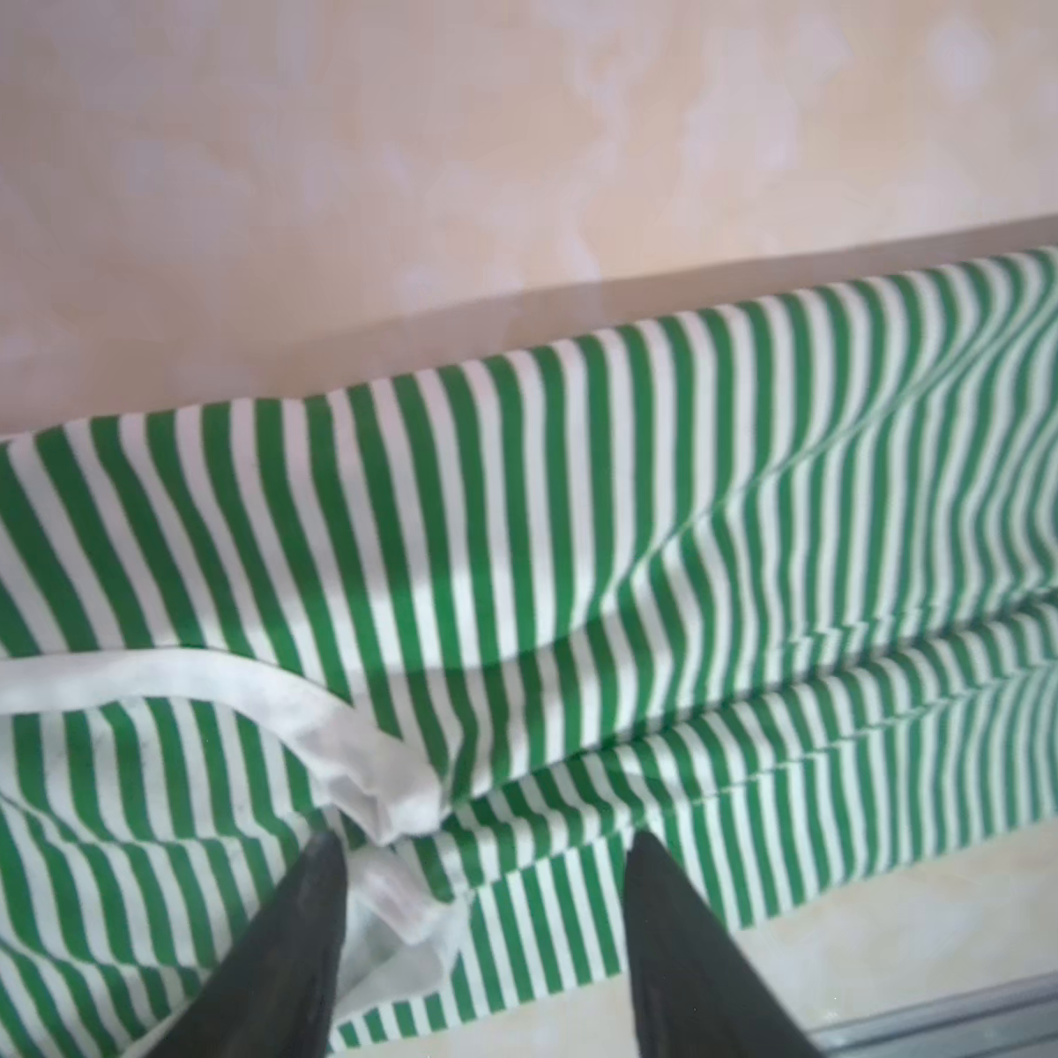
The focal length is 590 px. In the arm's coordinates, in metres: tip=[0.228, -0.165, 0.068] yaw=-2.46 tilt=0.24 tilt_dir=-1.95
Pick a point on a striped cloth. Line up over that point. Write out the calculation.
Striped cloth: pixel (823, 578)
Spot straight below the gripper: (429, 663)
Gap right in the image ≈ 0.107 m
Gap up in the image ≈ 0.014 m
Image right, in the arm's axes = (cos(yaw), sin(yaw)) = (cos(-2.46), sin(-2.46)) = (-0.777, -0.630)
Image up, in the arm's axes = (-sin(yaw), cos(yaw)) = (0.630, -0.777)
Move = gap right * image right + gap up * image up = 0.107 * (-0.777, -0.630) + 0.014 * (0.630, -0.777) = (-0.074, -0.078) m
Target = tip + move = (0.228, -0.165) + (-0.074, -0.078) = (0.154, -0.243) m
Length of the move = sqrt((-0.074)^2 + (-0.078)^2) = 0.108 m
Lined up to begin with (within 0.02 m)? 0.108 >= 0.02, so no
